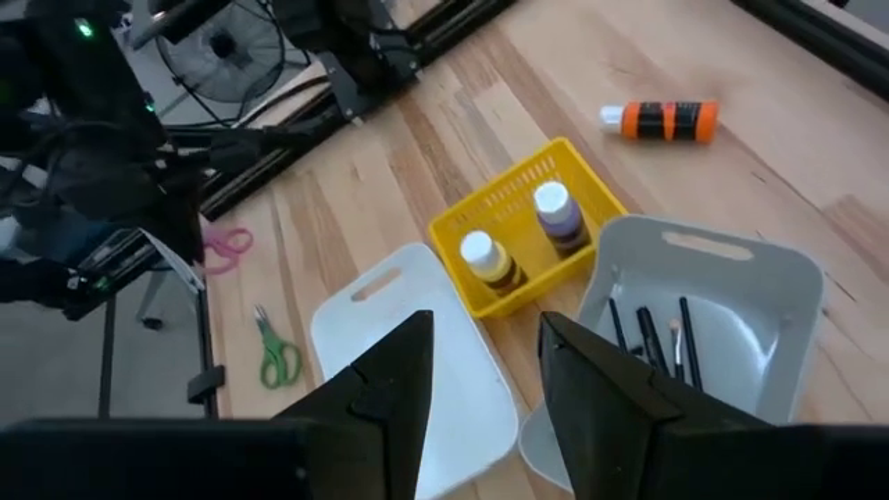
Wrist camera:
- If the two vertical halves of the frame changed places, would the orange bottle at (641, 120) be found to the right of the centre line?
a. yes b. no
- b. no
- Is the gripper's horizontal pixel coordinate larger or smaller than the orange bottle at (641, 120)'s, when x is measured from the right edge of the camera image?
a. smaller b. larger
- b. larger
